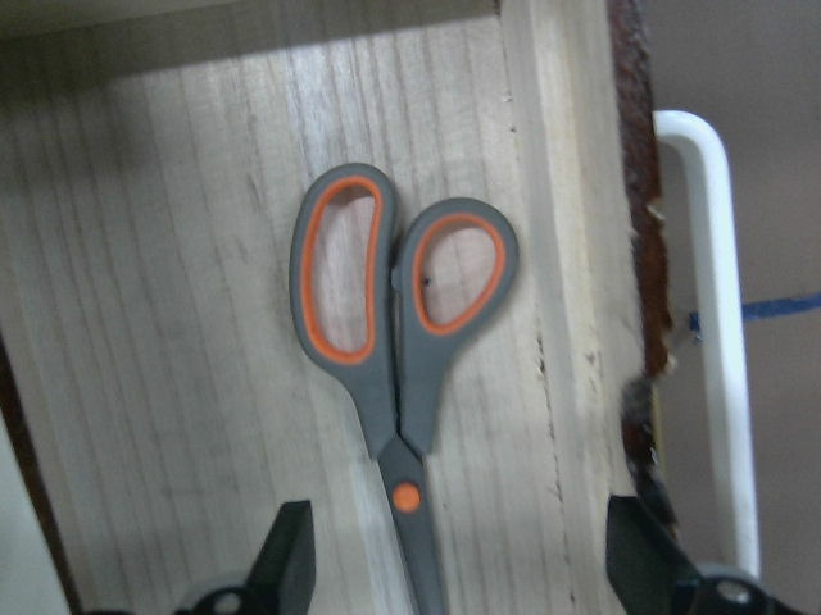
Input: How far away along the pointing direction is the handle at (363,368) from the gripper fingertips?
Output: About 5.2 cm along the axis.
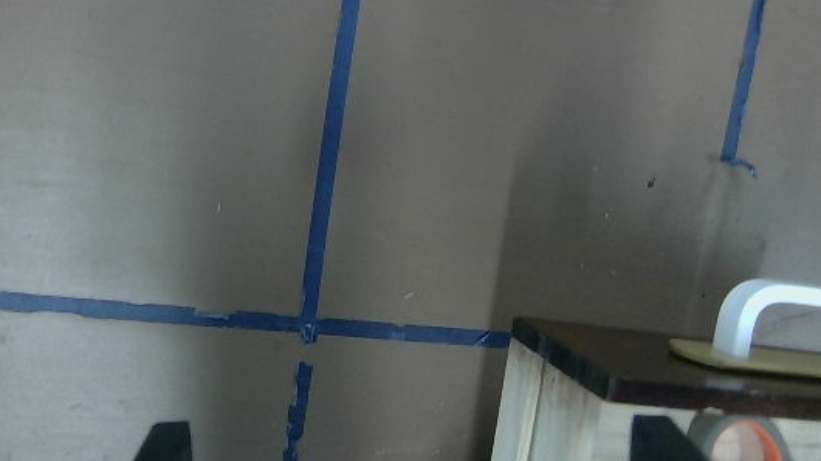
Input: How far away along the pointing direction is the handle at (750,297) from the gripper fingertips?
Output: About 12.1 cm along the axis.
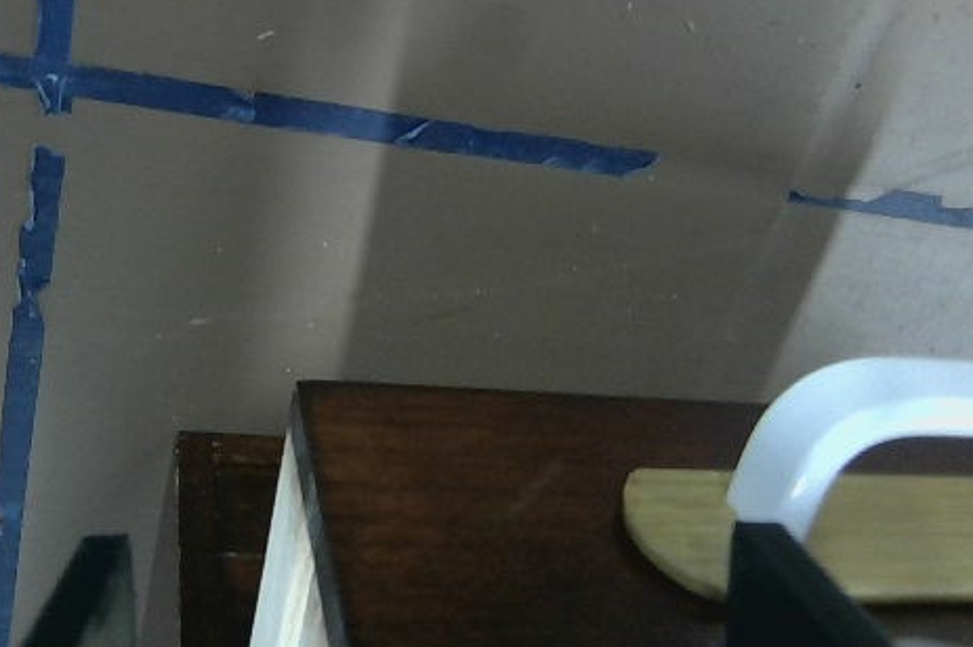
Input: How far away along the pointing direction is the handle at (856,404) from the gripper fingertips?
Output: About 2.3 cm along the axis.
